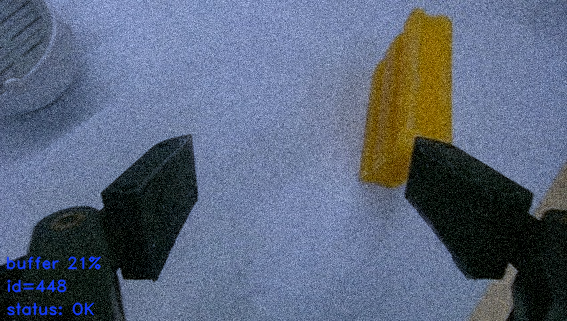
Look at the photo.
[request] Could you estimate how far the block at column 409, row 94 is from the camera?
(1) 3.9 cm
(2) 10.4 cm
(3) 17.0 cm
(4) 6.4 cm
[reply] 3
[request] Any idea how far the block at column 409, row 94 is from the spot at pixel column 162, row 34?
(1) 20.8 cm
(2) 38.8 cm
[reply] 1
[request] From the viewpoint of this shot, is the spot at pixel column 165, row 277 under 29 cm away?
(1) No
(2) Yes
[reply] 2
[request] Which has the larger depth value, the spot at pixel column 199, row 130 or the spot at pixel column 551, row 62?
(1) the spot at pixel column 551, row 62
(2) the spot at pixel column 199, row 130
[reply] 1
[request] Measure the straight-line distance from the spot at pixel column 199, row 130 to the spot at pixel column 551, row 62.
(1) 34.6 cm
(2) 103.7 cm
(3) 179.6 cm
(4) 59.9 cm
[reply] 1
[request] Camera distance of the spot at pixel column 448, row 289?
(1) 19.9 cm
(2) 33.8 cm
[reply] 1
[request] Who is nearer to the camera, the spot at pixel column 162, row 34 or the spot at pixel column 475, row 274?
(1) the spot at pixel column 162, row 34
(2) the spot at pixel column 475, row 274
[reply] 2
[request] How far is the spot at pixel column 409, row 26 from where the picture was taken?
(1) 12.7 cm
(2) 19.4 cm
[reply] 2
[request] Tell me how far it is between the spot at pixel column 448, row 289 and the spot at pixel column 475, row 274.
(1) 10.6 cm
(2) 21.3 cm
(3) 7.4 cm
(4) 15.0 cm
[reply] 4
